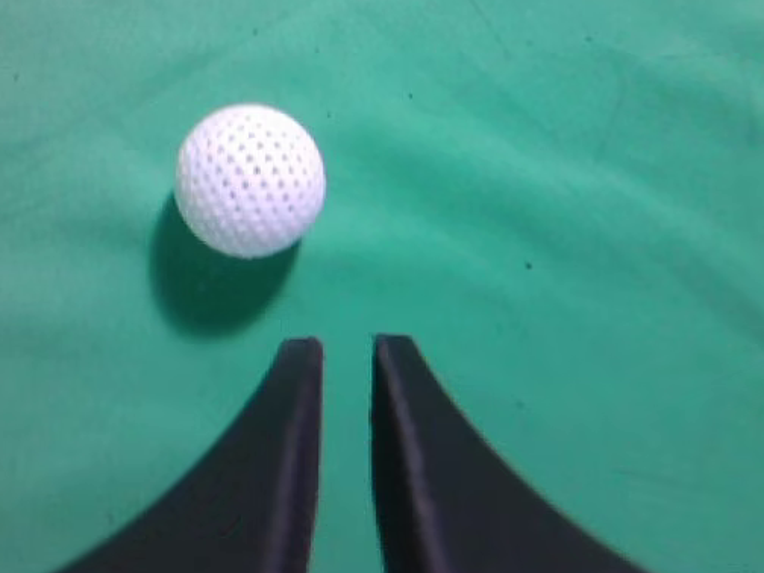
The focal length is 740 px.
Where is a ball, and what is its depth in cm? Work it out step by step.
Location: (250, 173)
Edge pixels: (195, 127), (302, 234)
Apparent size = sqrt((302 - 195)^2 + (234 - 127)^2) = 151 px
Actual size ≈ 3.9 cm
Distance = focal length * actual size / apparent size = 740 * 3.9 / 151 = 19.1 cm
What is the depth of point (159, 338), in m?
0.216
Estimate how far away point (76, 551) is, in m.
0.212
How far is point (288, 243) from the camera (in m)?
0.192
